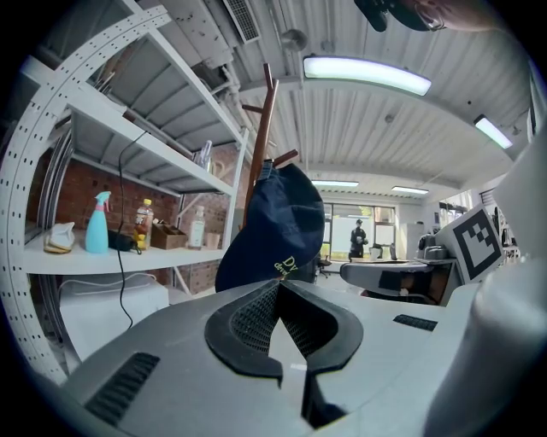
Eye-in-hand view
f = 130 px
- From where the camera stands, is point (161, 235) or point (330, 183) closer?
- Point (161, 235).
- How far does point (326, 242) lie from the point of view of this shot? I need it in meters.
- 4.04 metres.
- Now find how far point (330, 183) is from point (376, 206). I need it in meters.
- 2.52 metres.
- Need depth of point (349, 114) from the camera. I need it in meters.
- 1.37 metres.
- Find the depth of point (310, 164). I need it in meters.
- 2.74 metres.
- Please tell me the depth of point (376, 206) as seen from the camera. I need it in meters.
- 3.89 metres.
